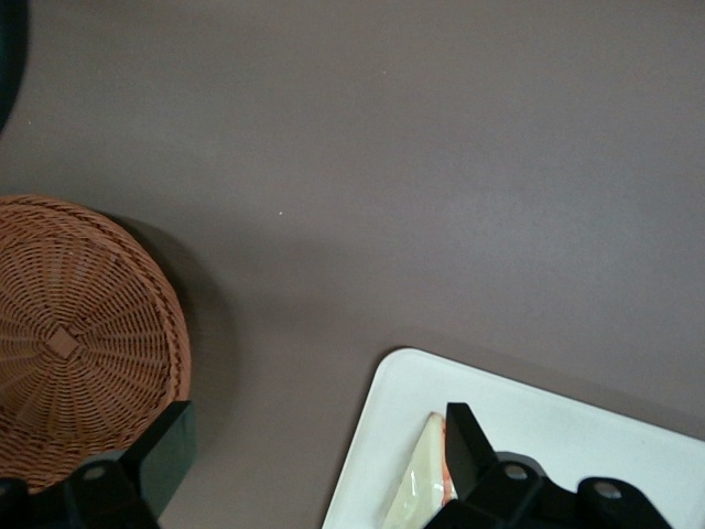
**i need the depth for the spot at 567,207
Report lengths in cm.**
40.5 cm

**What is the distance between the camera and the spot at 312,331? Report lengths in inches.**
17.0 in

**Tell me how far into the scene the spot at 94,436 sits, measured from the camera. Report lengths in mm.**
437 mm

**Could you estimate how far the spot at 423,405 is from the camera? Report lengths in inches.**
17.0 in

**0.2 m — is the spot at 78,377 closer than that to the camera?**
No

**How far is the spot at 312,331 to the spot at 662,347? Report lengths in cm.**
34.5 cm

